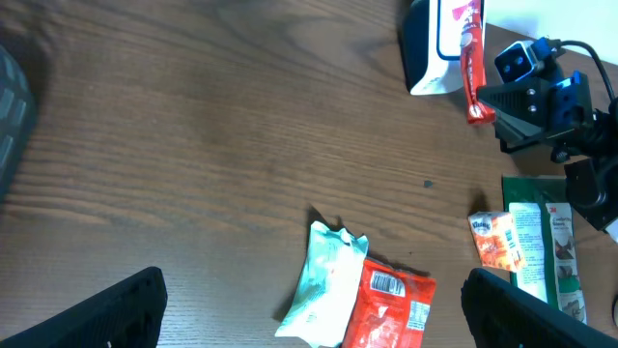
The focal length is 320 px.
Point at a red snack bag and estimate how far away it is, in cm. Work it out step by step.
Position in the image: (396, 291)
Edges: (355, 302), (425, 321)
Span in pixels = √((425 − 355)² + (321 − 302)²) = 73 px
Real span ≈ 9.0 cm
Distance from the camera = focal length × real span / span in pixels = 320 × 9.0 / 73 = 39.5 cm
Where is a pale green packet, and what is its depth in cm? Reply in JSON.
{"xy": [537, 206], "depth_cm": 47.5}
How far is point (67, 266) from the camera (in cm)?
29.4
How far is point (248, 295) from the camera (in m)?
0.342
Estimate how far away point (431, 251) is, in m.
0.421
